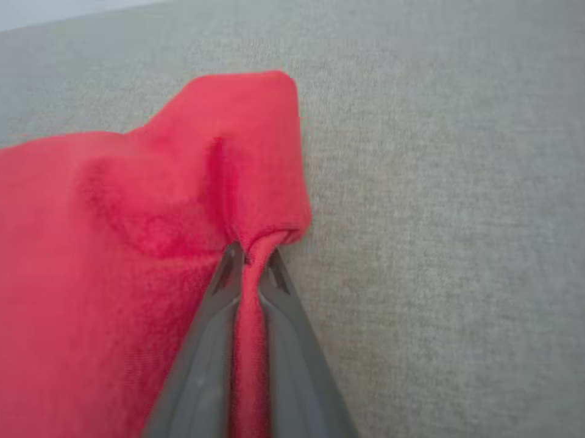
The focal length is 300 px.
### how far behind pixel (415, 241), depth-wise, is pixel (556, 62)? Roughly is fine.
5 cm

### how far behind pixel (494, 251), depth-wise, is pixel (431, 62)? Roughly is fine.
6 cm

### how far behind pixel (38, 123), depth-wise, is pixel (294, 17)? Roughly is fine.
4 cm

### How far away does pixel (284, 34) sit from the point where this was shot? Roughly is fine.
21 cm

